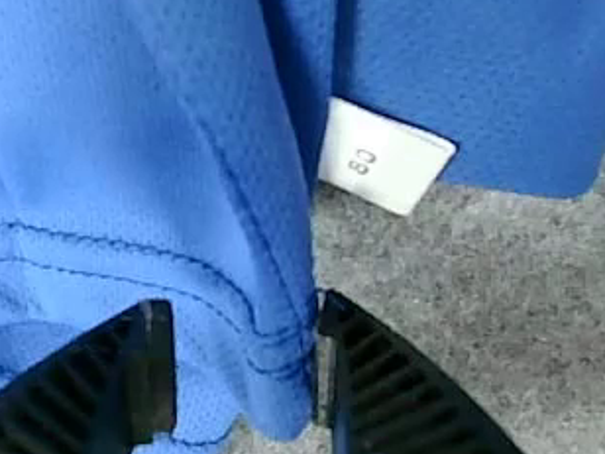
Prompt: how far past the point at (34,382) is the point at (207,399), depth-wise
A. 52 mm B. 116 mm C. 173 mm D. 78 mm
Response: A.

Prompt: How far away from the viewer does the point at (460,162) sit?
A. 138 mm B. 275 mm C. 549 mm
Response: A.

Prompt: Tell me the distance between the point at (42,77) and the point at (460,162).
A. 141 mm B. 676 mm C. 64 mm D. 309 mm
Response: C.

Prompt: In this picture, how far from the camera is the point at (112,146)?
A. 134 mm B. 32 mm C. 277 mm D. 65 mm
Response: A.

Prompt: Give me the depth of the point at (421,91).
A. 245 mm B. 132 mm
Response: B.

